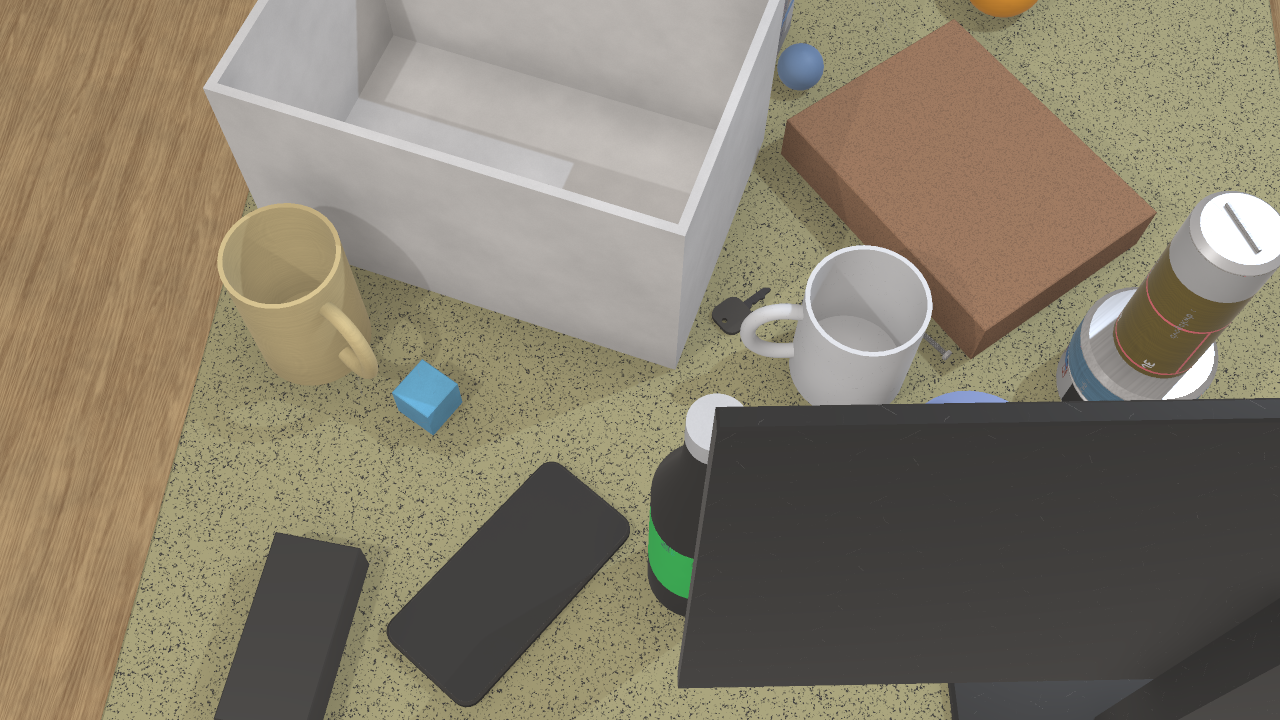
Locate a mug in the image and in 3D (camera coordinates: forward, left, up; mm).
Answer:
(856, 316), at (906, -148, 30)

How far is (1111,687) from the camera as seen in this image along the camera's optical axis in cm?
79.0

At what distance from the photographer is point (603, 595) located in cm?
82.3

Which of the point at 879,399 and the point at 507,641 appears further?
the point at 879,399

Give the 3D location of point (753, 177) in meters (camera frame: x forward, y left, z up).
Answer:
(0.962, -0.082, 0.132)

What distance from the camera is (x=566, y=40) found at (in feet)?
3.10

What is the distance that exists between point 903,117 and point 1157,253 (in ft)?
0.67

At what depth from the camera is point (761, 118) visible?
0.92 m

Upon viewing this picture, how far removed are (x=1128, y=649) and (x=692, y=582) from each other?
244mm

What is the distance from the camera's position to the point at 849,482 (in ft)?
1.42

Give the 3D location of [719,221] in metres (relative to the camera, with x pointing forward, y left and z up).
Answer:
(0.872, -0.052, 0.091)

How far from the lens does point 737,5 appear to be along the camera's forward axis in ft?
2.80

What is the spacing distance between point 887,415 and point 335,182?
0.52 meters

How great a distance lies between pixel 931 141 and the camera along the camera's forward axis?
925 mm

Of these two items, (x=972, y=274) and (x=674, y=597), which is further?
(x=972, y=274)

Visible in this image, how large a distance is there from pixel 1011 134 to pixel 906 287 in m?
0.17

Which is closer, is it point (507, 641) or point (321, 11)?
point (507, 641)

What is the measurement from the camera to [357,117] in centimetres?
97.9

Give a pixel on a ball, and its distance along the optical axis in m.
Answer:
[800, 66], 0.968 m
